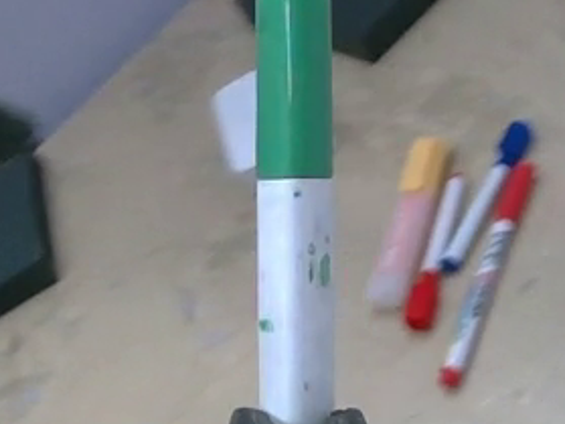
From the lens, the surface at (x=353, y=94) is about 0.619 meters away.
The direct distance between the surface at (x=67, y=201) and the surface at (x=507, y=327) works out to 0.387 meters.
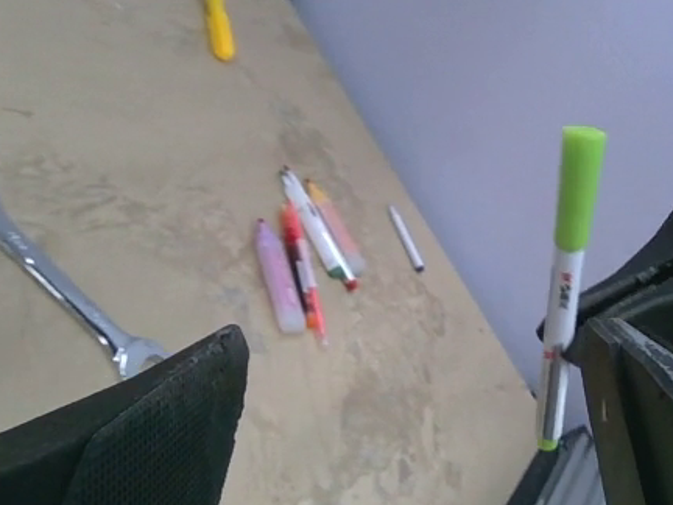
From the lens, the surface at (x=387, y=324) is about 0.643 meters away.
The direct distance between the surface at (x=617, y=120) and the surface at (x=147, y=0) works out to 0.499 meters.
